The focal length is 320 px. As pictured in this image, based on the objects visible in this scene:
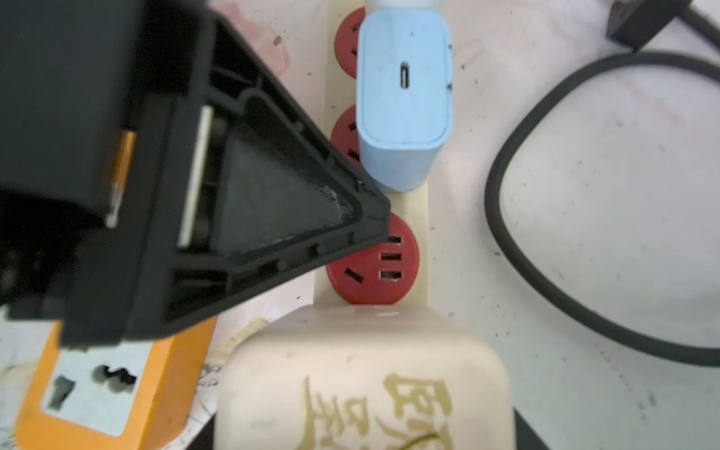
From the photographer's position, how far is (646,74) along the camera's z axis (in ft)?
0.564

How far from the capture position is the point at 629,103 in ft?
0.554

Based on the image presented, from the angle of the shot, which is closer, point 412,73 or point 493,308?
point 412,73

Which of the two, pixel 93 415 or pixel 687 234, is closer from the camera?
pixel 93 415

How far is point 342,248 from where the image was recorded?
10.4 cm

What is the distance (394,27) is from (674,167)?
166 millimetres

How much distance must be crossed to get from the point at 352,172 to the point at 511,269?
10.0 cm

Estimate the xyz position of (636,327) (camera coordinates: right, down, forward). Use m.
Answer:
(0.129, 0.044, 0.151)

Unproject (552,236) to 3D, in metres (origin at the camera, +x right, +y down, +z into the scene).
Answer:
(0.094, 0.005, 0.158)

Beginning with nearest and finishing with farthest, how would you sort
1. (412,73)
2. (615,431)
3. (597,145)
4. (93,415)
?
1. (412,73)
2. (93,415)
3. (615,431)
4. (597,145)

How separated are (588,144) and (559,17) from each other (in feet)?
0.241

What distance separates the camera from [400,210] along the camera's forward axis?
0.132 meters

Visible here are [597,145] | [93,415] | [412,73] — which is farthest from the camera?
[597,145]

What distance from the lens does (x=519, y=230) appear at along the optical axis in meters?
0.159

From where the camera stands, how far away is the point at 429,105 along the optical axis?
0.314ft

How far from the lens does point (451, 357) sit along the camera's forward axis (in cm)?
6.2

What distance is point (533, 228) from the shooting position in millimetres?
159

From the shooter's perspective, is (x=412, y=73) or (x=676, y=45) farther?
(x=676, y=45)

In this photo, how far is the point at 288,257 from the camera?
3.48 inches

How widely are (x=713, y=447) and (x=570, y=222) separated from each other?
0.105 meters

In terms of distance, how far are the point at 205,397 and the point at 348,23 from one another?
0.177 meters

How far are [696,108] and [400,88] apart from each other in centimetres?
18.4

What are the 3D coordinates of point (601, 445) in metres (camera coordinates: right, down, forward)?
(0.105, 0.089, 0.144)
